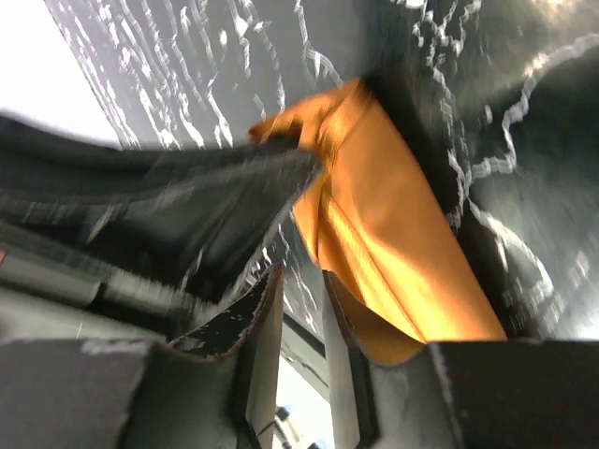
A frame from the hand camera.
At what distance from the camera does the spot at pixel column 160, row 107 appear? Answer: 32.9 centimeters.
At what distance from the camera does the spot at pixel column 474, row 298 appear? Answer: 13.8 centimeters.
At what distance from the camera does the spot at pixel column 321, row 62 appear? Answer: 14.7 centimeters.
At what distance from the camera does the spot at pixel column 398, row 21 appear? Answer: 11.3 centimeters.
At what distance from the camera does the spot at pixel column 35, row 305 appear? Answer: 11.6 centimeters.
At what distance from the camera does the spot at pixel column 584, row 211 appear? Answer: 10.2 centimeters.
